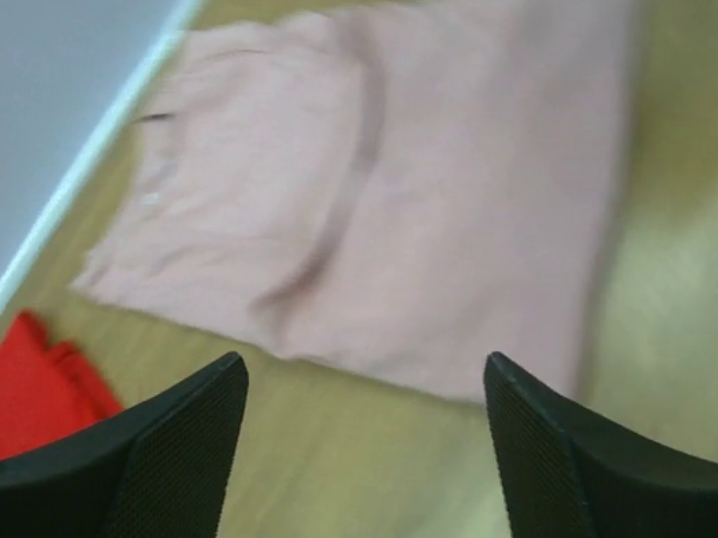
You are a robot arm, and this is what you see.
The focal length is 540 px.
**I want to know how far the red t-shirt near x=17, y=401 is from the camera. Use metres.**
0.450 metres

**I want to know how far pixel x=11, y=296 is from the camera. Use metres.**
0.554 metres

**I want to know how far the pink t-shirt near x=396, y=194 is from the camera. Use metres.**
0.367 metres

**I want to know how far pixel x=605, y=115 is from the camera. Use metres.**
0.322 metres

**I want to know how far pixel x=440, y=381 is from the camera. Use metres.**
0.312 metres

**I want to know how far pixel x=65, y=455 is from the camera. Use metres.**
0.080 metres

